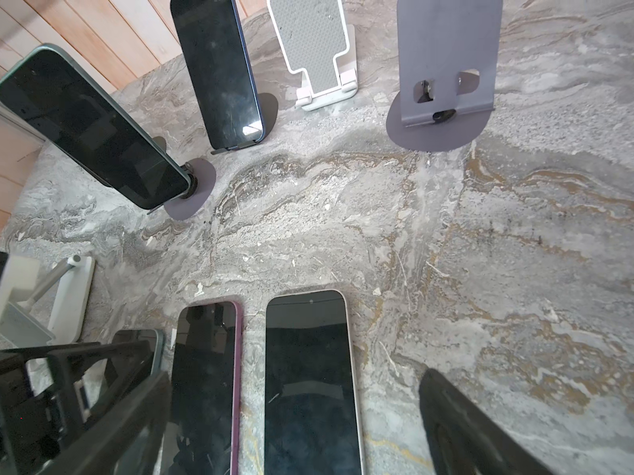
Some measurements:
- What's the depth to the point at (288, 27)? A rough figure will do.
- 25 cm.
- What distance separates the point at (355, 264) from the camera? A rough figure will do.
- 22 cm.
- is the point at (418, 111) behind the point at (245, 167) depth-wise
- No.
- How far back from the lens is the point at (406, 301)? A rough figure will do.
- 20 cm.
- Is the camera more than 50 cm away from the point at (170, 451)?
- No.
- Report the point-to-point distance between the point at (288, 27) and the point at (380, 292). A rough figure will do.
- 25 cm.
